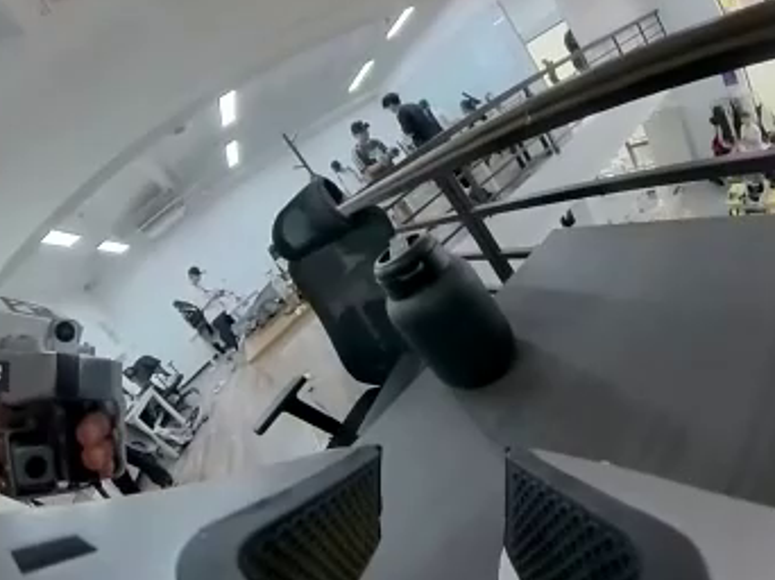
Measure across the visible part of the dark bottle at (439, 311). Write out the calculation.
Real size ≈ 12.5 cm
Endpoints: (404, 338), (480, 281)
Size in pixels = √((480 − 404)² + (338 − 281)²) = 95 px
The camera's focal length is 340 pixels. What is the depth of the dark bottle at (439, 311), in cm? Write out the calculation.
Distance from the camera = focal length × real size / size in pixels = 340 × 12.5 / 95 = 44.7 cm
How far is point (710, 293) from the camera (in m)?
0.364
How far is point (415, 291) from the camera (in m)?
0.428
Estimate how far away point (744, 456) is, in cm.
21.8
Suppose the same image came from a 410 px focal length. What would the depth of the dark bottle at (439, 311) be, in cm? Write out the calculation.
Distance from the camera = focal length × real size / size in pixels = 410 × 12.5 / 95 = 53.9 cm
